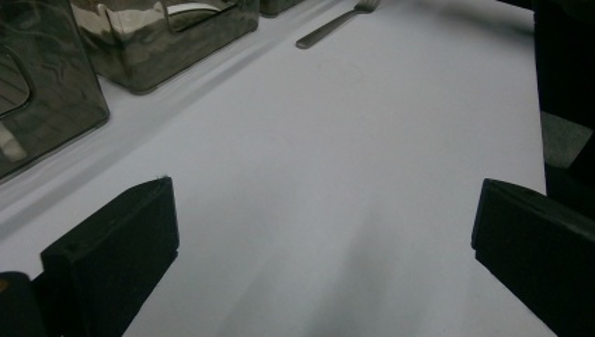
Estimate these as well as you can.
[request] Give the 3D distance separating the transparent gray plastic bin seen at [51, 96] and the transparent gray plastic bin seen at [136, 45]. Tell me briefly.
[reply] 5.9 cm
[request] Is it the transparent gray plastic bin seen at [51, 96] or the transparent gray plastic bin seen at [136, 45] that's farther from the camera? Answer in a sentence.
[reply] It's the transparent gray plastic bin seen at [136, 45].
